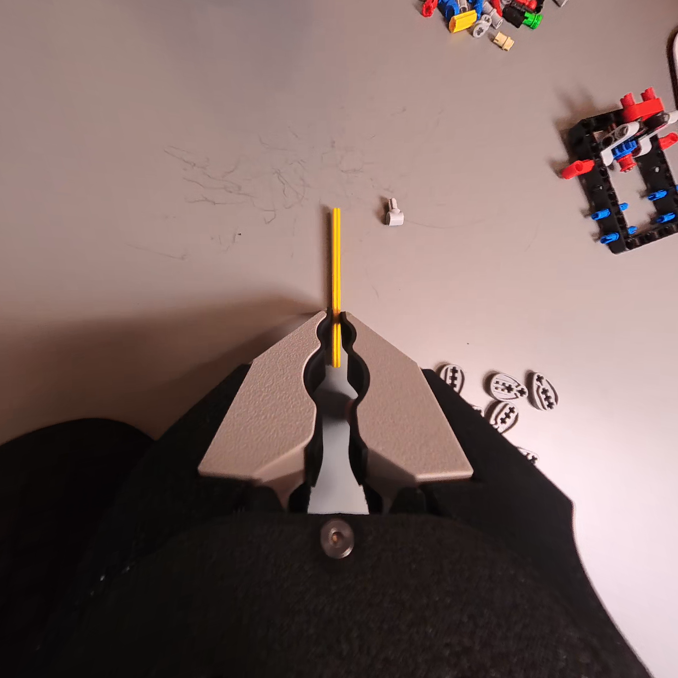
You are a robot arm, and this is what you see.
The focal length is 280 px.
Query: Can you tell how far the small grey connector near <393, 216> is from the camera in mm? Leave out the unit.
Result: 160
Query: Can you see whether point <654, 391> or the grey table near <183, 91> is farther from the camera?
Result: point <654, 391>
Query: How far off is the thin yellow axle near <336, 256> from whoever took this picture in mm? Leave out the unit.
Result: 155
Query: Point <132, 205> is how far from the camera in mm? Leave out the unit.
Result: 148
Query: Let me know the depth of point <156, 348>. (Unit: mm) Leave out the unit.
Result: 144
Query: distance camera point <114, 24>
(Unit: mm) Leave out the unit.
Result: 155
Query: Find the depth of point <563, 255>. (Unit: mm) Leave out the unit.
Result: 182
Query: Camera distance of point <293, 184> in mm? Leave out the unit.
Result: 162
